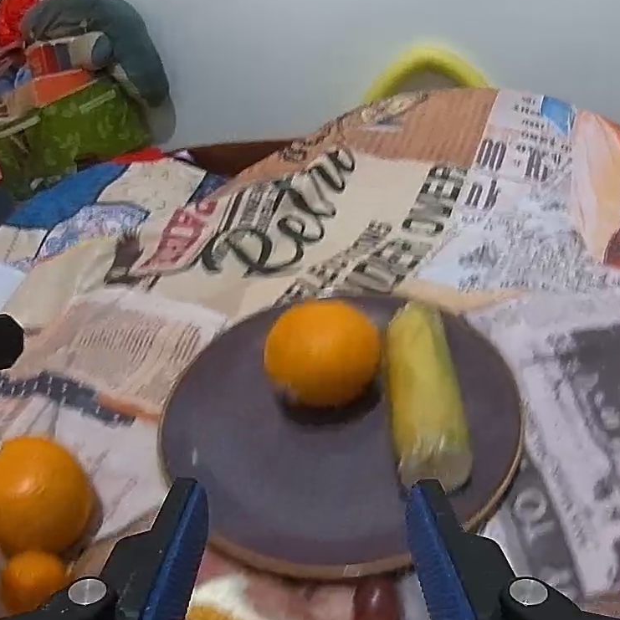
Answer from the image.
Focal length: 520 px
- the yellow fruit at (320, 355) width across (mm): 61
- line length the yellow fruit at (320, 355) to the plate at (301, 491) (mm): 69
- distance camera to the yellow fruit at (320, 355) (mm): 261
